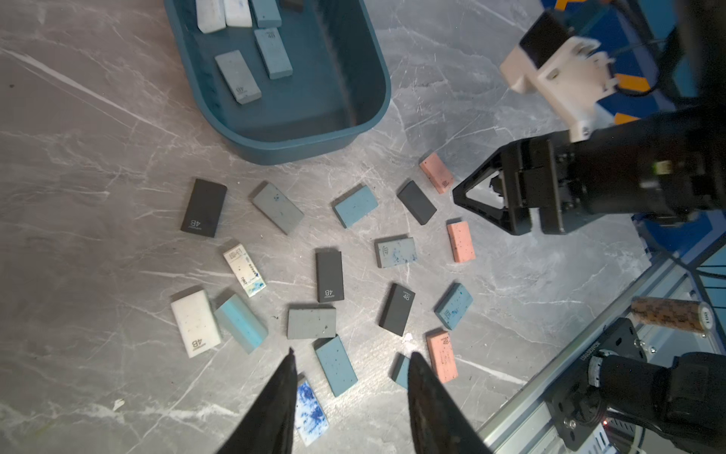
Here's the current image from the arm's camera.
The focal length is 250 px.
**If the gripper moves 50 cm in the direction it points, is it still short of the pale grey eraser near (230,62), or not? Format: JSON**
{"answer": false}

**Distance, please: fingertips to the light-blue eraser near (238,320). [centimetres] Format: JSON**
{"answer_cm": 15}

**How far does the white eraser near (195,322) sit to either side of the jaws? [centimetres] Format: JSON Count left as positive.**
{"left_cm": 13}

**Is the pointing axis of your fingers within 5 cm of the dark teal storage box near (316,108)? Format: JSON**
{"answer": false}

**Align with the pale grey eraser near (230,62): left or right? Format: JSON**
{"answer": "left"}

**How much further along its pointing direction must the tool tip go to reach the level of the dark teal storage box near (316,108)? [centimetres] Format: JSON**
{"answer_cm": 24}

